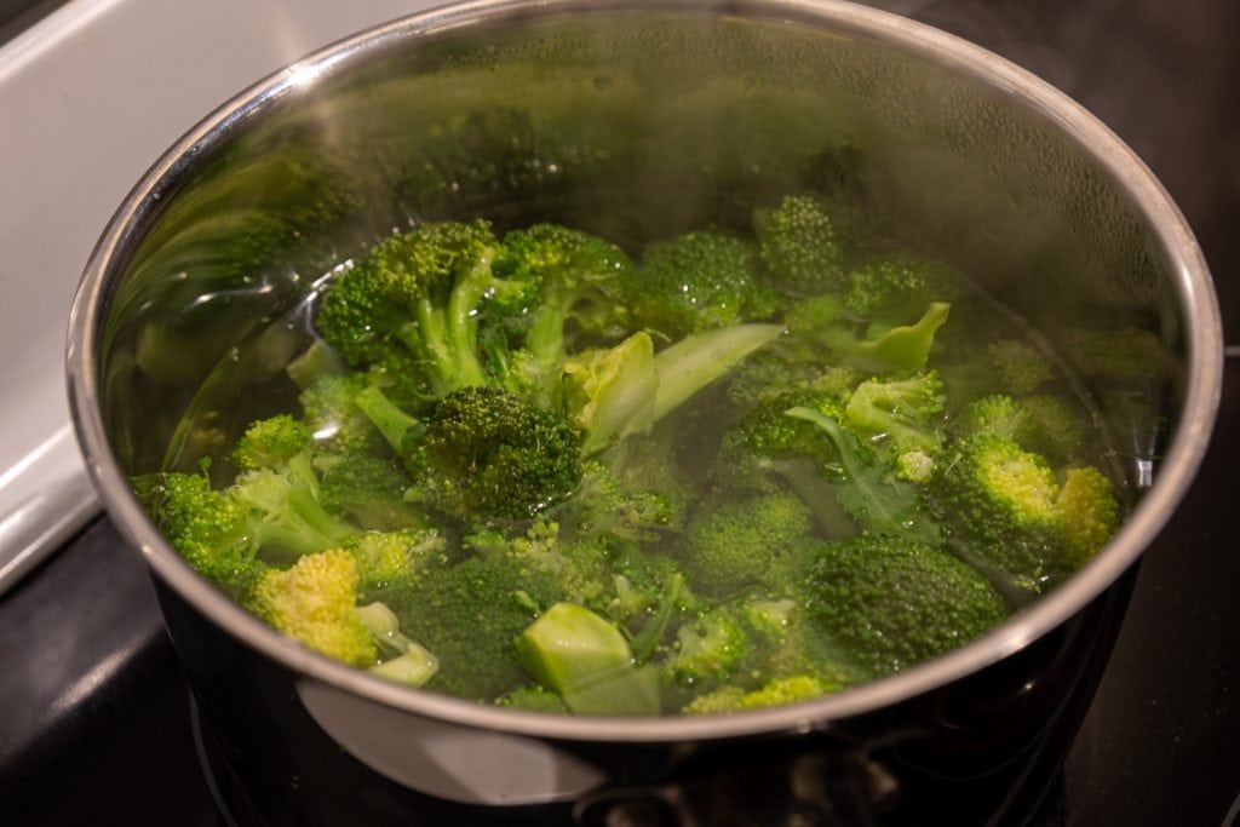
distance between the pale yellow broccoli floret near (317, 606) and the broccoli stem near (586, 664): 47 millimetres
the green broccoli floret near (424, 304) width, estimated: 44 millimetres
farther one between the green broccoli floret near (424, 304) and the pale yellow broccoli floret near (317, 606): the green broccoli floret
